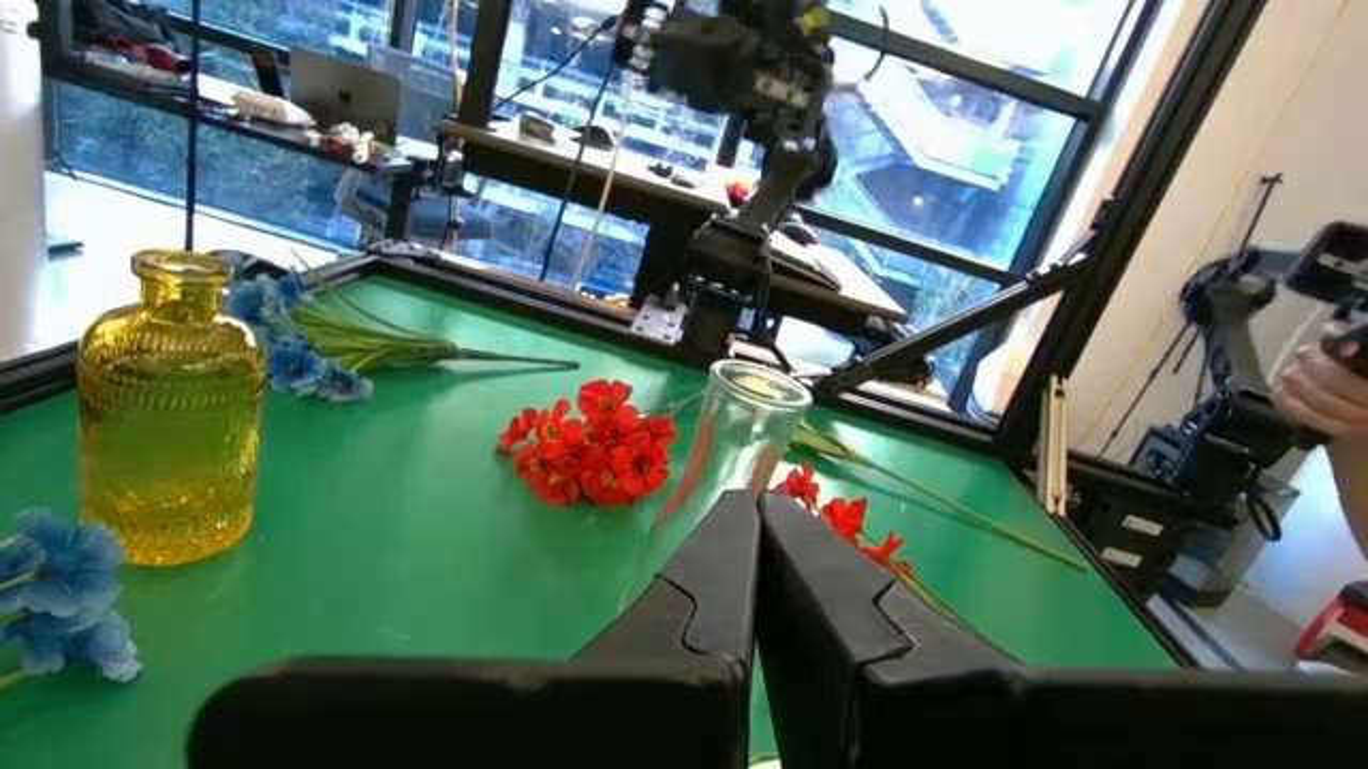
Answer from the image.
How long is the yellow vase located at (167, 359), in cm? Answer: approximately 13.7 cm
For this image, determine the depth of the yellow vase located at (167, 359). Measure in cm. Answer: approximately 28.0 cm
